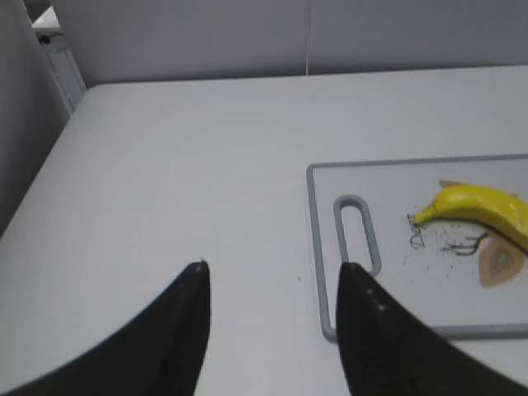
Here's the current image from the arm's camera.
### Before grasping the cutting board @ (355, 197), does the gripper need to go left? Return a boolean.
False

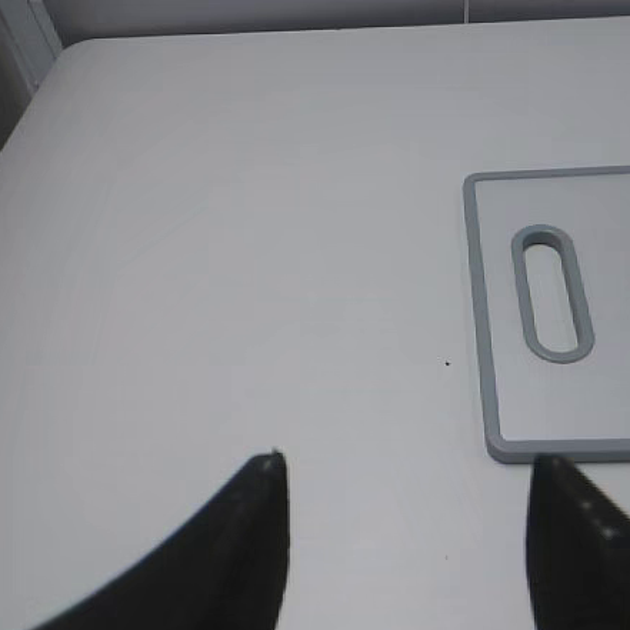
### Before grasping the cutting board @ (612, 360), does the gripper need to go left? Return a boolean.
False

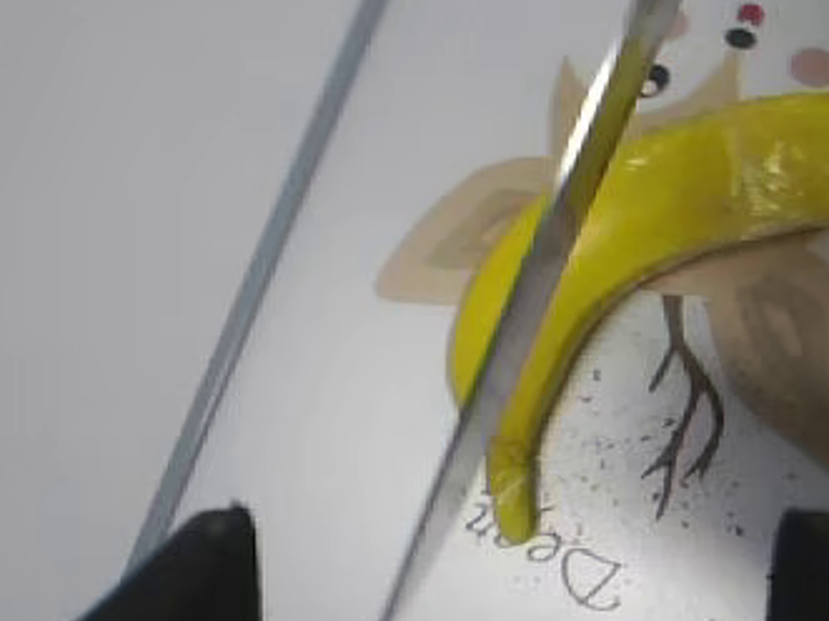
### Before grasping the banana, does the gripper need to go left? Return a boolean.
False

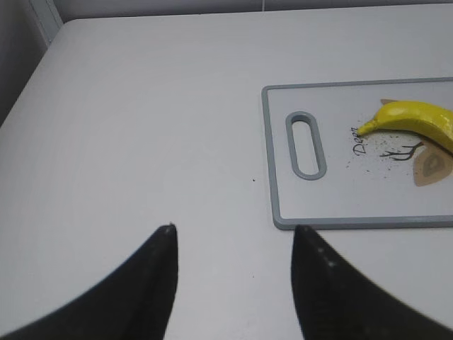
### Before grasping the banana, does the gripper need to go left? Return a boolean.
False

